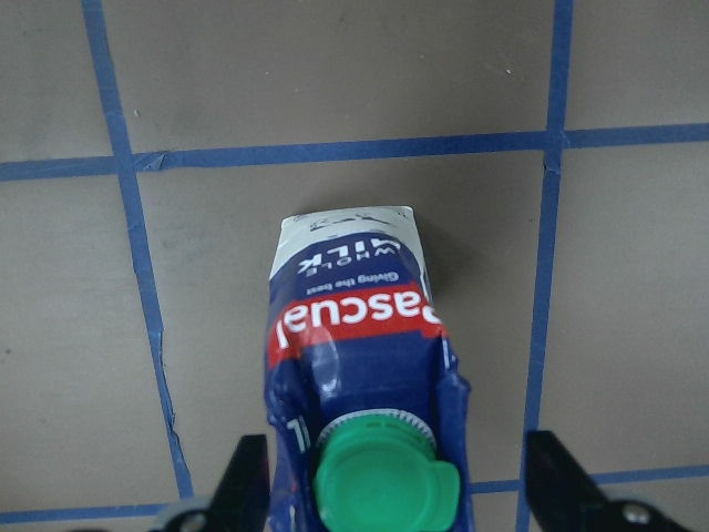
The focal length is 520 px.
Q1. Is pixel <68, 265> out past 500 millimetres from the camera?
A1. no

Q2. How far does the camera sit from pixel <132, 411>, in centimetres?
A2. about 33.6 centimetres

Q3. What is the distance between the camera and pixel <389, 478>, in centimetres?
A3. about 12.3 centimetres

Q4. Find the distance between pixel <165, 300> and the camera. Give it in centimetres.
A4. about 31.1 centimetres

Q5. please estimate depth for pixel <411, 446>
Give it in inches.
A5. about 4.8 inches

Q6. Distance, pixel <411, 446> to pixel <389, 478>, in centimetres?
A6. about 0.9 centimetres

